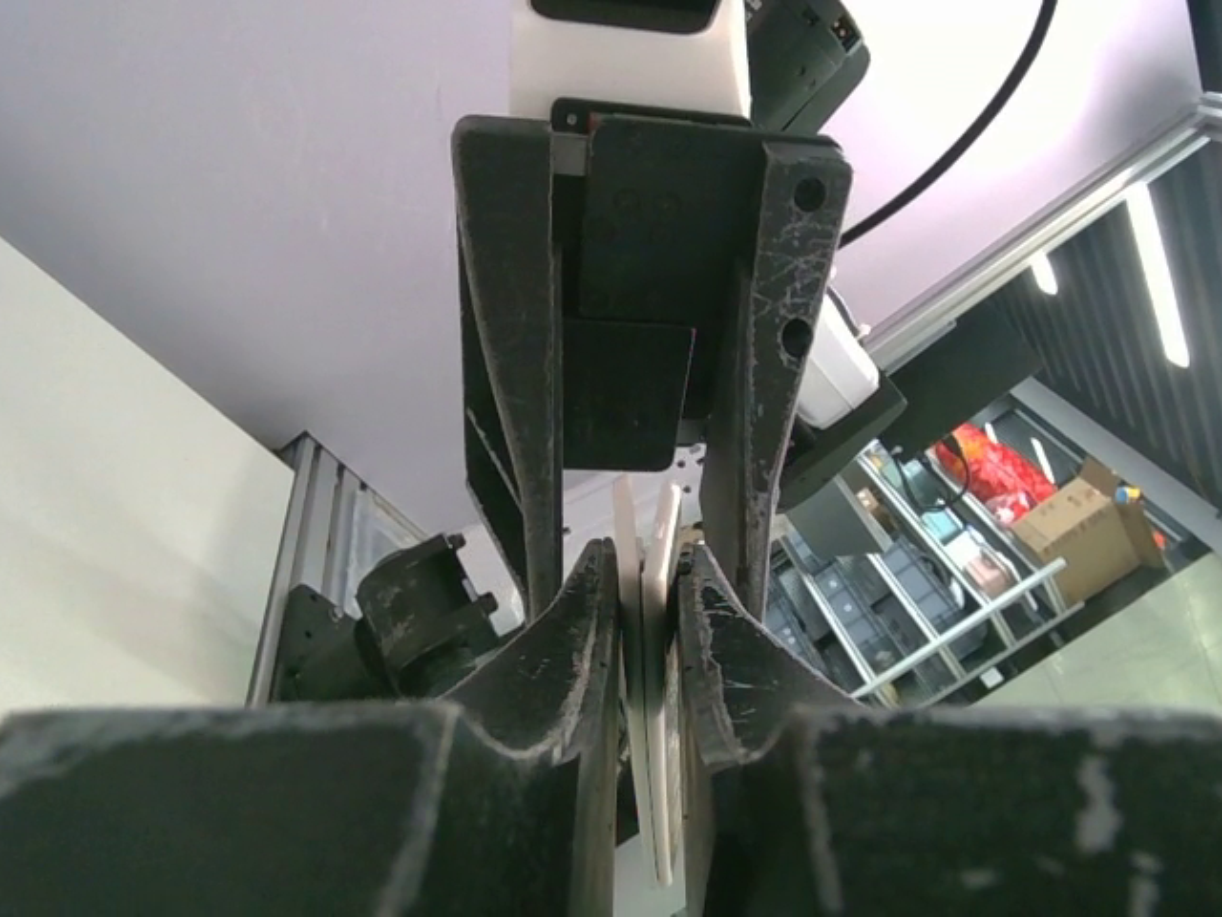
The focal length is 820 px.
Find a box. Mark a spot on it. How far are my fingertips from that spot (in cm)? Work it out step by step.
Where the fingertips would meet: pixel (650, 560), depth ≈ 14.9 cm
Box: pixel (1079, 526), depth ≈ 399.8 cm
Ahead = object depth - fingertip depth = 399.8 - 14.9 = 384.9 cm
Right of the fingertips ≈ 206.1 cm
Down from the fingertips ≈ 29.8 cm
Distance = √(ahead² + right² + down²) = √(384.9² + 206.1² + 29.8²) = 437.6 cm
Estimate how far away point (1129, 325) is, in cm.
382.1
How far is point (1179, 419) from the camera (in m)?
3.876
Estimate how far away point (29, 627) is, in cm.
41.3
